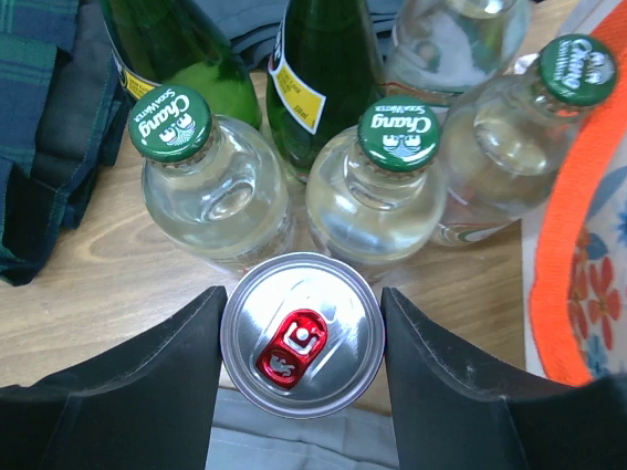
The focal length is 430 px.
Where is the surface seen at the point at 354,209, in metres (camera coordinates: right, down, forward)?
(0.017, -0.010, 0.176)

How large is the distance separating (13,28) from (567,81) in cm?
33.8

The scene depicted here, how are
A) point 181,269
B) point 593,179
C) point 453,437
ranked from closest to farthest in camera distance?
1. point 453,437
2. point 593,179
3. point 181,269

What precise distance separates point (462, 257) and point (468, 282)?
18 millimetres

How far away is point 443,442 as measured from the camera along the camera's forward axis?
0.239 feet

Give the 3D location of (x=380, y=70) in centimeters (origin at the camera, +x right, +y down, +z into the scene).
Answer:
(3.4, -8.2, 21.6)

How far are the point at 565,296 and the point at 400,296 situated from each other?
102mm

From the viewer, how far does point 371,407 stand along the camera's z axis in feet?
0.91

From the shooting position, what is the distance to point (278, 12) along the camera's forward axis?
0.986 feet

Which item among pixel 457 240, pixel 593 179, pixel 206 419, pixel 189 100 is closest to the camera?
pixel 206 419

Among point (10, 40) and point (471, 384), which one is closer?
point (471, 384)

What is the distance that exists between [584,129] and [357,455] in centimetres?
20.4

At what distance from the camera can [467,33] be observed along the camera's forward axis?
0.20 metres

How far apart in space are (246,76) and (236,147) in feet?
0.28

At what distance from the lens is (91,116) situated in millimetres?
296

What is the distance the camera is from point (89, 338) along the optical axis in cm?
29.0

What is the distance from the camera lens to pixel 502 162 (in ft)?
0.60

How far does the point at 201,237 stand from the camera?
0.19 m

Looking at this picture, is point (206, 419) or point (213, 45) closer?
point (206, 419)

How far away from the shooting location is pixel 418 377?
9.2cm

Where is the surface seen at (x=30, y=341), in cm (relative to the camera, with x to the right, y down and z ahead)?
(-19.0, 7.1, 29.1)

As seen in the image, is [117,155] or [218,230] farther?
[117,155]

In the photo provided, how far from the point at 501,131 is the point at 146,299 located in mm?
241
